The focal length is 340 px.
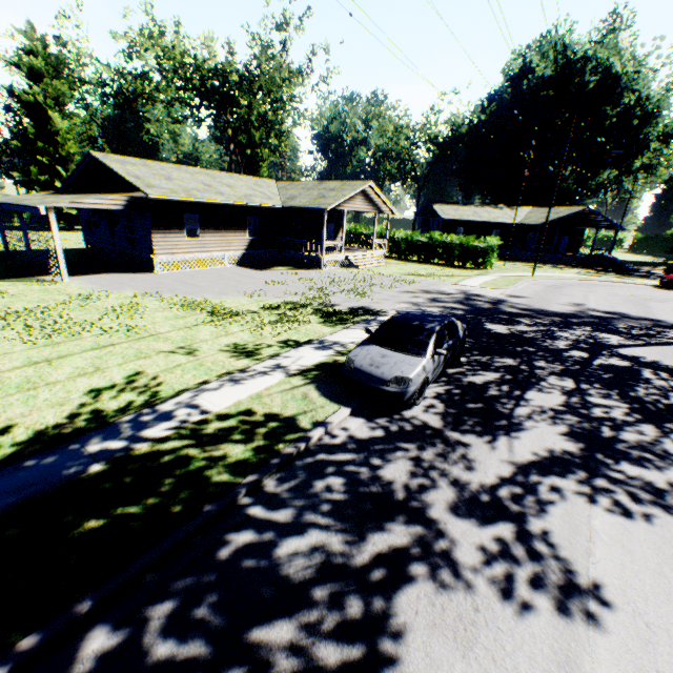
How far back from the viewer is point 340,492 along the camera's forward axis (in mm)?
5340

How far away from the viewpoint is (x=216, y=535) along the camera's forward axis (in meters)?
4.52

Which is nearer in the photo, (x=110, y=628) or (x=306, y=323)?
(x=110, y=628)

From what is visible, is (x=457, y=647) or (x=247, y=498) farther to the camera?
(x=247, y=498)

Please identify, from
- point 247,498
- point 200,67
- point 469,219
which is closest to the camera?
point 247,498

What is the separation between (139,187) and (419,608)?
21.6 metres

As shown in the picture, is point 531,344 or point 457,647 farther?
point 531,344

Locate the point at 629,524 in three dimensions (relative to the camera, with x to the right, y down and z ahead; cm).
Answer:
(444, 284, 510)

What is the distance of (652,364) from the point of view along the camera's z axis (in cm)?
1145

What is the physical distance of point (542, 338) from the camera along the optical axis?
13344 mm

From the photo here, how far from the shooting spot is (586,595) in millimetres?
4059

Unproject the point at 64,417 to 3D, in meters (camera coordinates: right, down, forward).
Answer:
(-5.40, 1.62, 6.68)

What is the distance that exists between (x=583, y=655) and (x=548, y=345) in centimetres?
1094

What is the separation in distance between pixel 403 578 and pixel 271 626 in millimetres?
1602

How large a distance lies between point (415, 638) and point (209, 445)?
13.7 feet

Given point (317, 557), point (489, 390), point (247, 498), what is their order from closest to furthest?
1. point (317, 557)
2. point (247, 498)
3. point (489, 390)

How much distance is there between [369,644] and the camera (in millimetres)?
3465

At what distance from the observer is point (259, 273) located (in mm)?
22750

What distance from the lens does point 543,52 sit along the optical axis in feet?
152

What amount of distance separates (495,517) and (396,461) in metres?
1.73

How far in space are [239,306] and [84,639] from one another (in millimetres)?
12529

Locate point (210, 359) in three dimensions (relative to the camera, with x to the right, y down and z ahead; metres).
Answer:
(-3.61, 0.65, 9.66)

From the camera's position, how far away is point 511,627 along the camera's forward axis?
3691 millimetres
